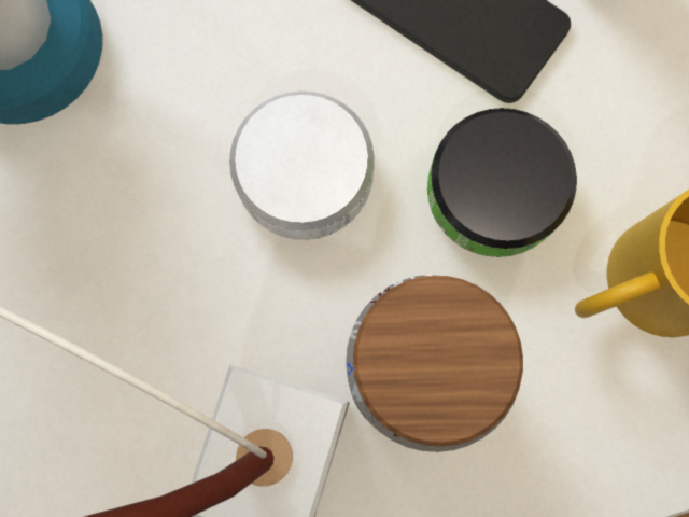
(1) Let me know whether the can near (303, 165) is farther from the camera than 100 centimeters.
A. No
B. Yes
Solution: A.
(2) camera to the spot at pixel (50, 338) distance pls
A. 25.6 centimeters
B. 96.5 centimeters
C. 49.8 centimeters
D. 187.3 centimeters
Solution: A.
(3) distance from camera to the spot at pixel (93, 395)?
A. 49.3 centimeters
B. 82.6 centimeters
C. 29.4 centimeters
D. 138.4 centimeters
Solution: A.
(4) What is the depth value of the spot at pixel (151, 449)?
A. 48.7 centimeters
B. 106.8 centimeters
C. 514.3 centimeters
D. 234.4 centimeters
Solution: A.
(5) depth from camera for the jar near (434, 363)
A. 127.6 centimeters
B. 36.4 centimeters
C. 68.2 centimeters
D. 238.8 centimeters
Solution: B.
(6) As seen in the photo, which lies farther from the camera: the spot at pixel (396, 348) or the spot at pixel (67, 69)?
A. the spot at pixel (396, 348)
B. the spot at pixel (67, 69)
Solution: B.
